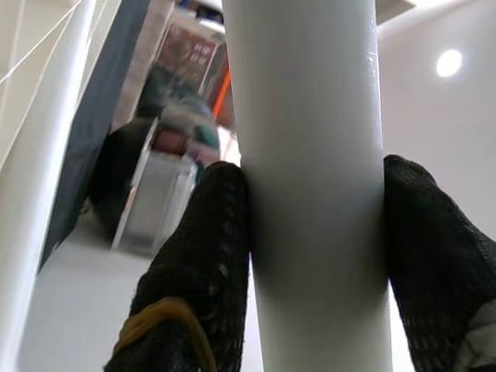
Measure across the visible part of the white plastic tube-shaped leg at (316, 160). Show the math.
True size ≈ 3.1 cm
Endpoints: (242, 165), (381, 157)
Size in pixels = √((381 - 242)² + (165 - 157)²) = 139 px
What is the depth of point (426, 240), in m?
0.07
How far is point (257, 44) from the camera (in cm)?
7.7
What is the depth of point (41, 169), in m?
0.31
